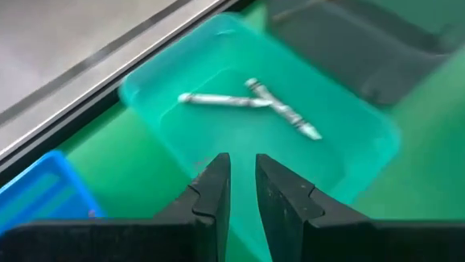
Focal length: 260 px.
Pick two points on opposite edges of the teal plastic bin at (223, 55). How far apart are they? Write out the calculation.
Actual size ≈ 18.3 cm
Edge pixels: (190, 33), (323, 190)
Apparent size = √((323 − 190)² + (190 − 33)²) = 206 px
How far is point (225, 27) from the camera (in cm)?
25.1
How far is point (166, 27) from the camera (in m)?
1.60
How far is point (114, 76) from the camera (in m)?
0.29
